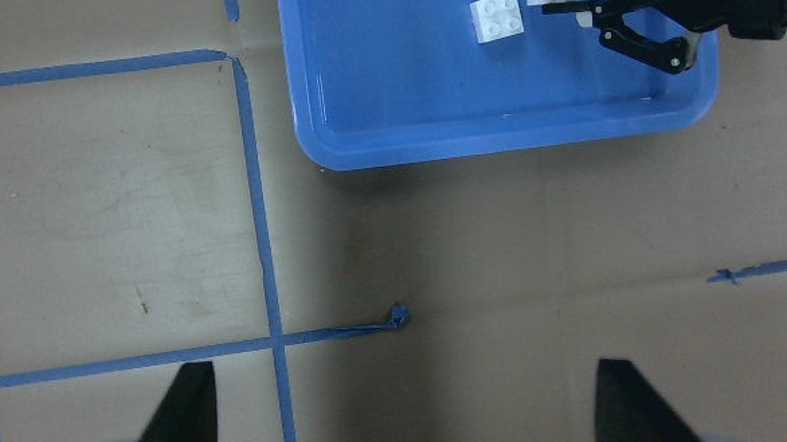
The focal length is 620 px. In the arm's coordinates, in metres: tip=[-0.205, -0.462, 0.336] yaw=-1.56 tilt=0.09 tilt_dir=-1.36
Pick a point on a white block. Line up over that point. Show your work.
White block: at (496, 14)
Going straight down, the gripper lands at: (340, 174)
Offset right in the image ≈ 0.122 m
Offset up in the image ≈ 0.124 m
Image right, in the arm's axes = (cos(yaw), sin(yaw)) = (cos(-1.56), sin(-1.56)) = (0.011, -1.000)
Image up, in the arm's axes = (-sin(yaw), cos(yaw)) = (1.000, 0.011)
Move = offset right × image right + offset up × image up = 0.122 × (0.011, -1.000) + 0.124 × (1.000, 0.011) = (0.125, -0.121) m
New position = tip + move = (-0.205, -0.462) + (0.125, -0.121) = (-0.080, -0.583) m
Distance to move = √(0.125² + (-0.121)²) = 0.174 m
Lined up to begin with (within 0.02 m)? 0.174 ≥ 0.02, so no
